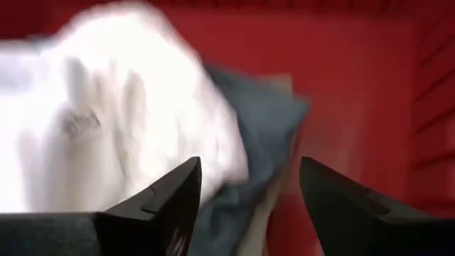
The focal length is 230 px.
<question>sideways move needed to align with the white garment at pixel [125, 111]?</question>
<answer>Probably 9.5 cm left.</answer>
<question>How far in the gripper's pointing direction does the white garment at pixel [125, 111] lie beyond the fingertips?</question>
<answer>8.7 cm forward.</answer>
